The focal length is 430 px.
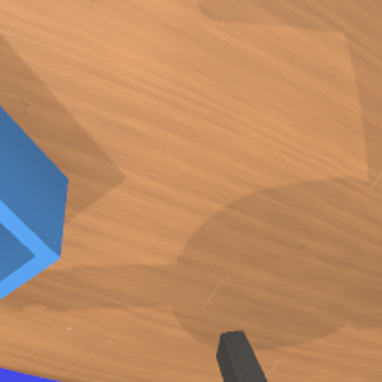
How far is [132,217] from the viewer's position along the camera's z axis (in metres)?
0.137

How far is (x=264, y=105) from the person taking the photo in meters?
0.129

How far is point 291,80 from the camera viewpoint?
0.419 ft

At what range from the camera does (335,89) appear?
132mm

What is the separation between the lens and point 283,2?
4.60 inches

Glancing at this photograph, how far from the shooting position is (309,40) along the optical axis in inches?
4.86

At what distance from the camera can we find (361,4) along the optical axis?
122mm

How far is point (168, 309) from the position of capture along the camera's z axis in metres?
0.157
